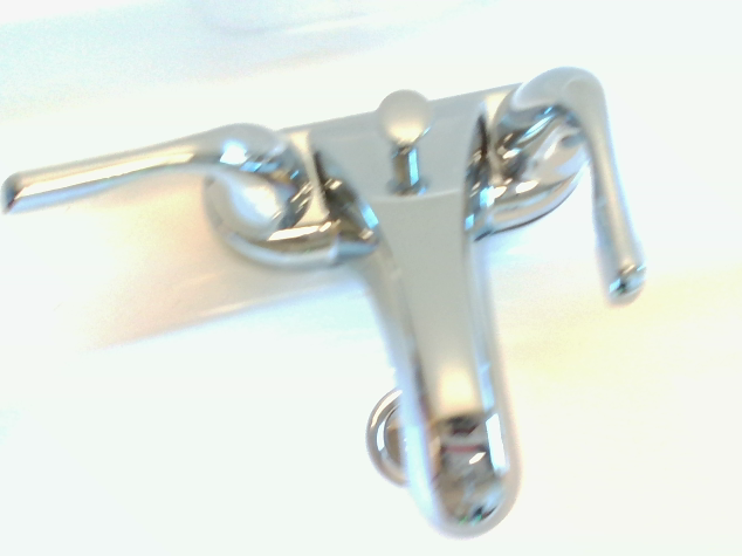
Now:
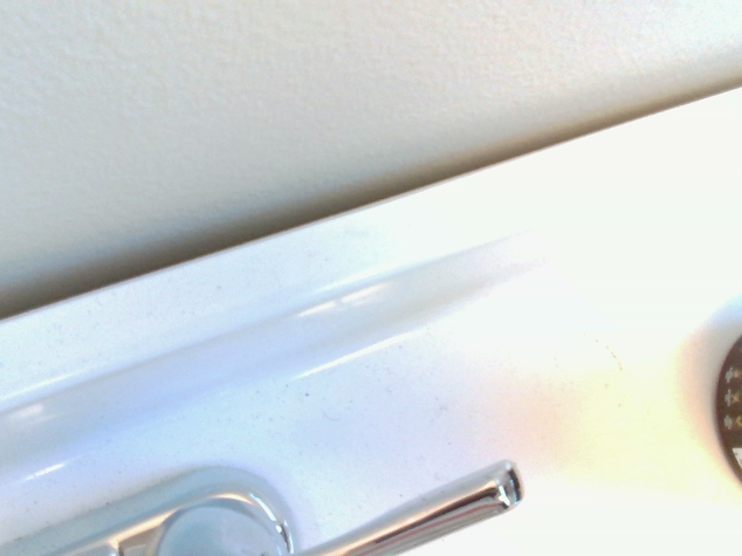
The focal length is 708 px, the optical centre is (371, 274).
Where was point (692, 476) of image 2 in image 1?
out of view
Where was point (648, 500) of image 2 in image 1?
out of view
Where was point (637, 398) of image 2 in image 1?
out of view
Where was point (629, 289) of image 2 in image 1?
out of view
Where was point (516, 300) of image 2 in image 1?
out of view
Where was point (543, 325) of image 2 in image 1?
out of view
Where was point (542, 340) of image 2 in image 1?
out of view
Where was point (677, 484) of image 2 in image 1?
out of view
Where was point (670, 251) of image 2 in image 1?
out of view
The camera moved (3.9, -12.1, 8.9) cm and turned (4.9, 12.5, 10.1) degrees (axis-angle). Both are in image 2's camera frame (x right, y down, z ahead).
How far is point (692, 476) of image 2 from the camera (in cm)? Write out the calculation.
Match in image 1: out of view, so can't triangulate
Depth by eye ~ 49.1 cm
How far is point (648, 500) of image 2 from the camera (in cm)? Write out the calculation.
Match in image 1: out of view, so can't triangulate
Depth by eye ~ 48.0 cm
